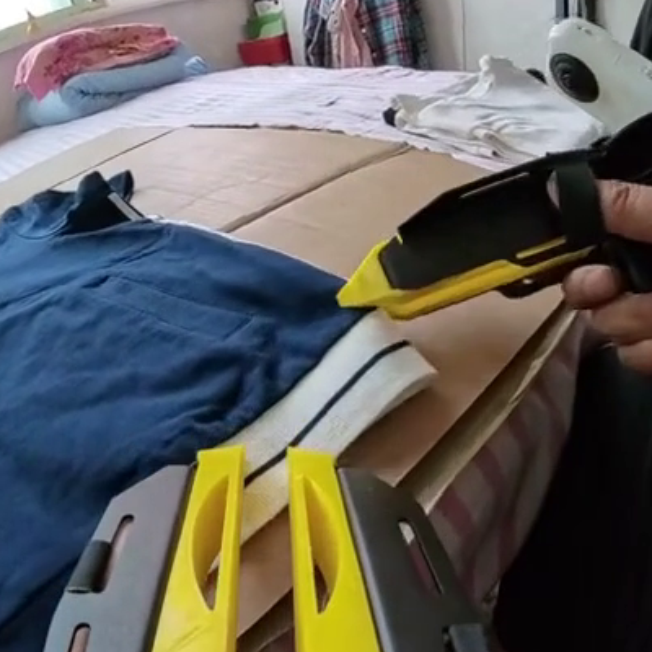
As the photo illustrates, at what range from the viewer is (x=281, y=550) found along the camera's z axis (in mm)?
223

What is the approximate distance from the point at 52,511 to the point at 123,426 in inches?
3.06

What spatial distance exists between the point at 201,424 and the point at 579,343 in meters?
0.35

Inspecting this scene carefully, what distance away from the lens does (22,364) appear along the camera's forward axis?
1.227ft

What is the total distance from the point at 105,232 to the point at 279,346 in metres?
0.37

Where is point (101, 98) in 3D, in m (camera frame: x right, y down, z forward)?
(-1.044, -1.203, 2.045)

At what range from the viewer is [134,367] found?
1.157ft

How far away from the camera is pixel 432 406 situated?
0.31 meters

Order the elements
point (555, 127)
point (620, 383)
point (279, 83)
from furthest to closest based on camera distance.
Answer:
1. point (279, 83)
2. point (555, 127)
3. point (620, 383)

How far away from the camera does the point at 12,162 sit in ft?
5.00

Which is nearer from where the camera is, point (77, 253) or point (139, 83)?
point (77, 253)

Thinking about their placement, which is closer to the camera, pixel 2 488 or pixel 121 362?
pixel 2 488

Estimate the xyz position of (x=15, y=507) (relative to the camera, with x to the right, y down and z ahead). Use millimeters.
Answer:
(-209, 112, 244)

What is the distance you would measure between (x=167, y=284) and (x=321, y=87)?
1343mm

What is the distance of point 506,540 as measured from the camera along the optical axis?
319 millimetres

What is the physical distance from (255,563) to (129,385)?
0.19 m

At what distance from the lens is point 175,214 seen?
2.054 feet

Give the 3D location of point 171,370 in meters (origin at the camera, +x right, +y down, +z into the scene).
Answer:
(-0.118, 0.032, 0.342)

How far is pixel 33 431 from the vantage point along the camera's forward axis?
0.30 m

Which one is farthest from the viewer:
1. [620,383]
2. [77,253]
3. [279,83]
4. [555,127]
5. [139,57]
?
[139,57]

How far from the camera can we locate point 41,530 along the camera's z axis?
23.0 centimetres

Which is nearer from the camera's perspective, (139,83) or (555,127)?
(555,127)

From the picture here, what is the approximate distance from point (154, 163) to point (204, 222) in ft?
1.33
